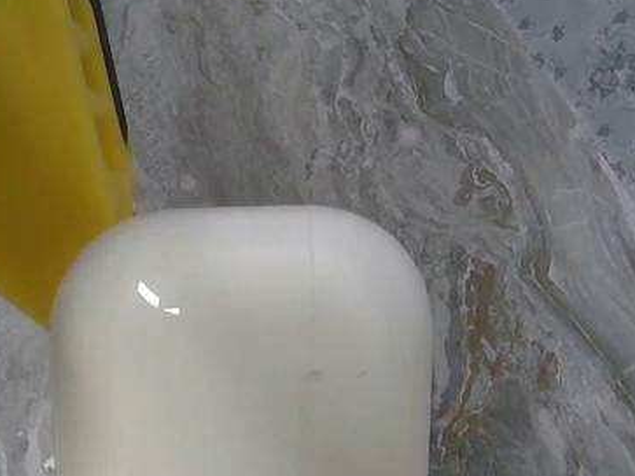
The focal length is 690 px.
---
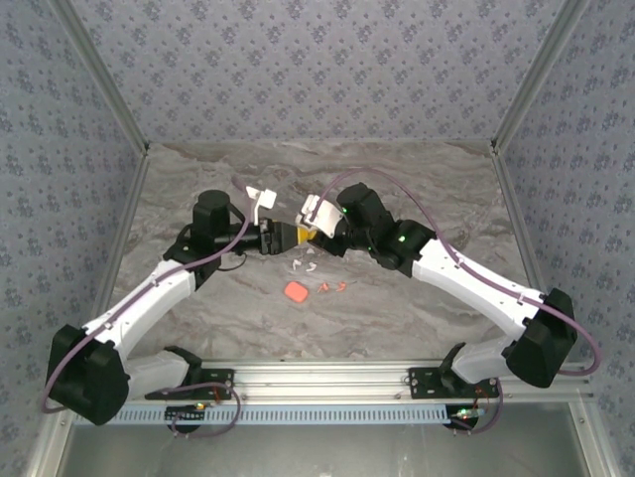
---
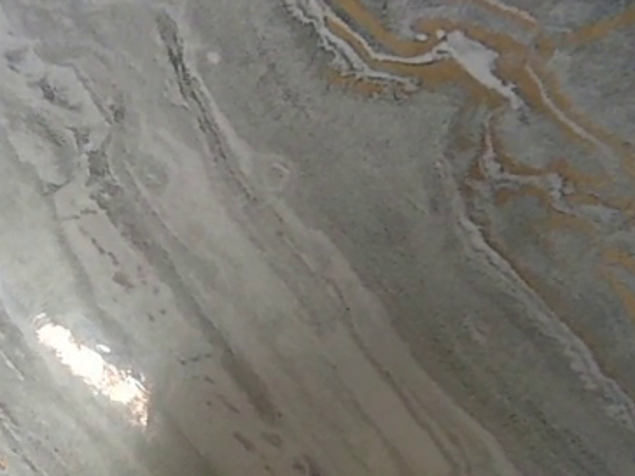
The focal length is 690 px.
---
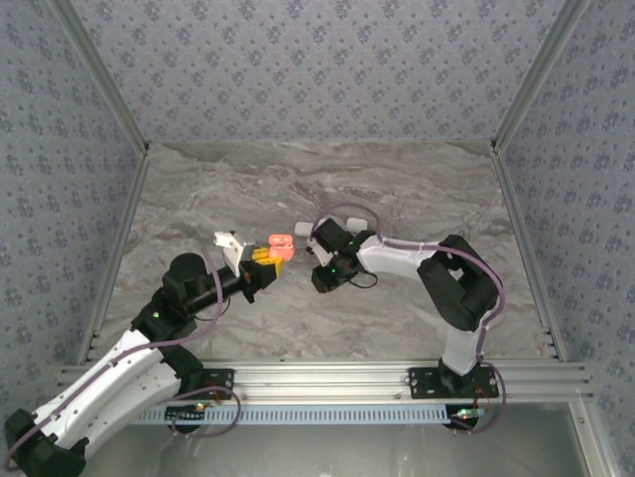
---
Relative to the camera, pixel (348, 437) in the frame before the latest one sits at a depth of 91 mm.
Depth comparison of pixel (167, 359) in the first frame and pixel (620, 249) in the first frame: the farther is pixel (620, 249) in the first frame.
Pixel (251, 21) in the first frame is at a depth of 489 mm.
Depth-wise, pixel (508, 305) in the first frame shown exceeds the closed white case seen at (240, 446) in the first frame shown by 386 mm.
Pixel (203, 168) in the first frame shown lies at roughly 412 mm from the camera.
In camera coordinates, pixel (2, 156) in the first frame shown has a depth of 107 mm.
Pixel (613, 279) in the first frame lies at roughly 507 mm from the camera.
